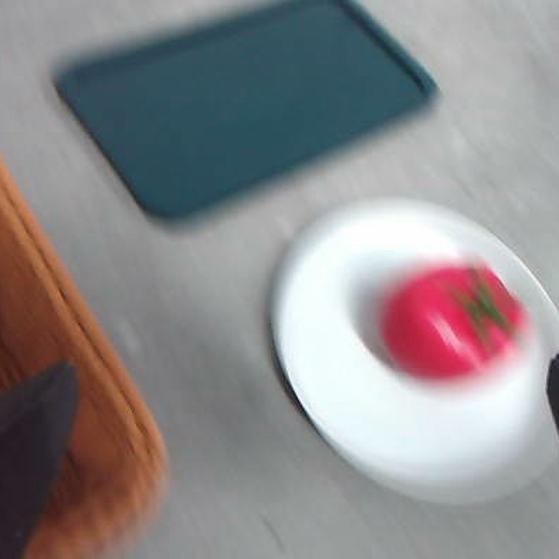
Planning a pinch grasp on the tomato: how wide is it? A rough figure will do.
8 centimetres
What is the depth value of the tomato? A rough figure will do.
35 centimetres
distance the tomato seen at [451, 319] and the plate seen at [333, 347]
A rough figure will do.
8 centimetres
